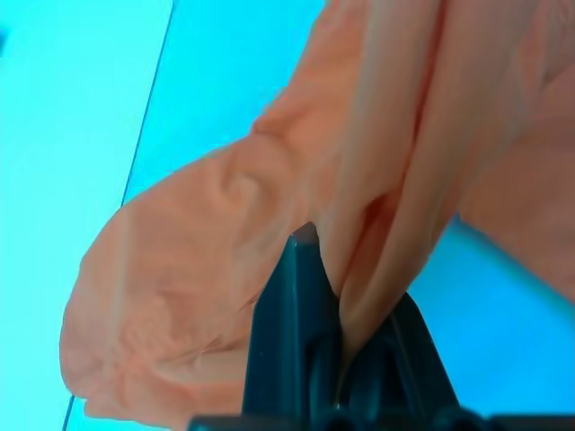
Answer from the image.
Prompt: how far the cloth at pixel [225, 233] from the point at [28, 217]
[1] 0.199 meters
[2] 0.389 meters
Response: [1]

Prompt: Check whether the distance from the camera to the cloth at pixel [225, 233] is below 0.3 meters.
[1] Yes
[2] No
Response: [1]

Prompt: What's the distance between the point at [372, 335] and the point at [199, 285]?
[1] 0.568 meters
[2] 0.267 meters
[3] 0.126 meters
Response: [3]

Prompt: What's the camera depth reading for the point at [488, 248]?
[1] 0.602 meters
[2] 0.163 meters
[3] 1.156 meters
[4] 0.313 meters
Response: [2]

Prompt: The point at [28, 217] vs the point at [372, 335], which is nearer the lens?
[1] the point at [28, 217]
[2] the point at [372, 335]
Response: [2]

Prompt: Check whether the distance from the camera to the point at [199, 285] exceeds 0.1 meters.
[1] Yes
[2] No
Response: [1]

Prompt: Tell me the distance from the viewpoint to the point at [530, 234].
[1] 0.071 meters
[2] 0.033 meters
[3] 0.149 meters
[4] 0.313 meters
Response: [3]

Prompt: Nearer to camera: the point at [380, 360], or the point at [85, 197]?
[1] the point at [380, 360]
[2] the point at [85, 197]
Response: [1]

